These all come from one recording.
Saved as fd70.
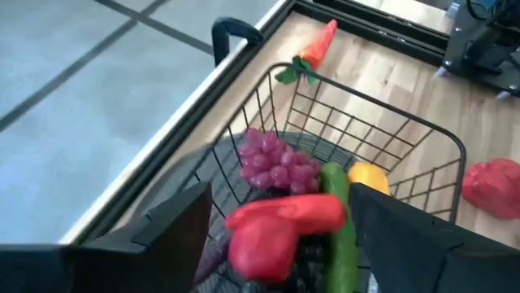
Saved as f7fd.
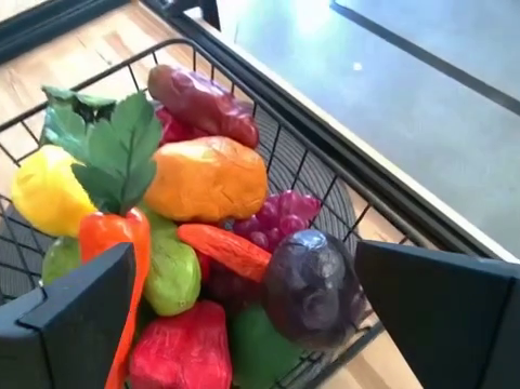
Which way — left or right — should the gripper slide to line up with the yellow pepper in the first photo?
Right.
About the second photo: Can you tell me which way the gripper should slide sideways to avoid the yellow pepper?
Right.
